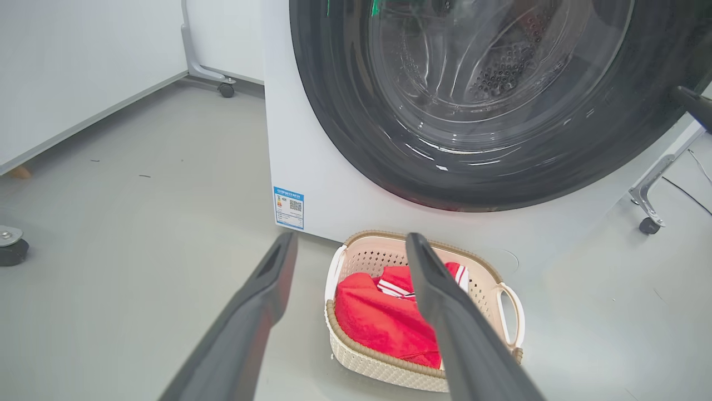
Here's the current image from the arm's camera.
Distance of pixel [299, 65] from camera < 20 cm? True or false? false
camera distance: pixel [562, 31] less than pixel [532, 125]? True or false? true
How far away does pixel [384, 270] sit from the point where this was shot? approx. 48.8 cm
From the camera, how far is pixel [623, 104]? approx. 30.4 cm
